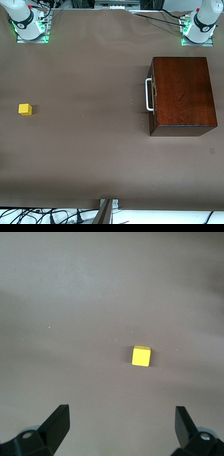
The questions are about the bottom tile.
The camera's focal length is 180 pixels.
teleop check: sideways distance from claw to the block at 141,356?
Right by 29 mm.
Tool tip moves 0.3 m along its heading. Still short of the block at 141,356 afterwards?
Yep.
